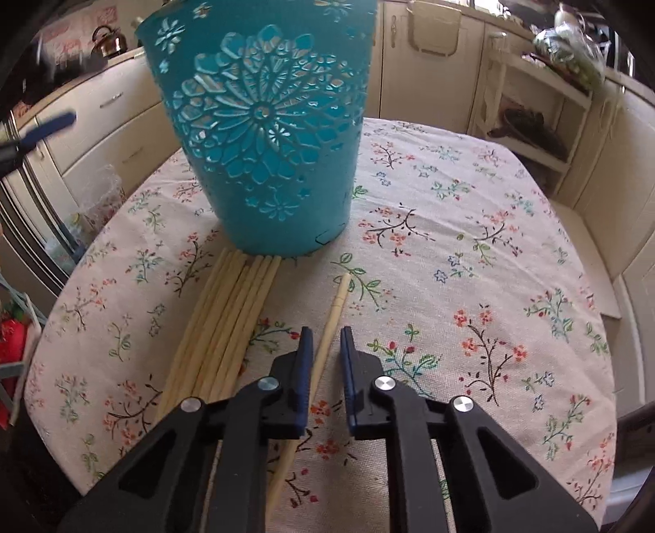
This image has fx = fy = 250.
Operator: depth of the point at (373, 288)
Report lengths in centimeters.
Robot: approx. 14.7cm
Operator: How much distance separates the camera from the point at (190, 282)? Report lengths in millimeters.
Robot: approx. 153mm
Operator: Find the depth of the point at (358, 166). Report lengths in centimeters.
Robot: approx. 23.1cm
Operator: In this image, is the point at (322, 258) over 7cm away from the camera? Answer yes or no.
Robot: yes
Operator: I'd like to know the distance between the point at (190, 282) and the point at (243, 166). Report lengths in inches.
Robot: approx. 3.6in
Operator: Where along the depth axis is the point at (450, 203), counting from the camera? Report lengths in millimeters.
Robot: approx. 195mm
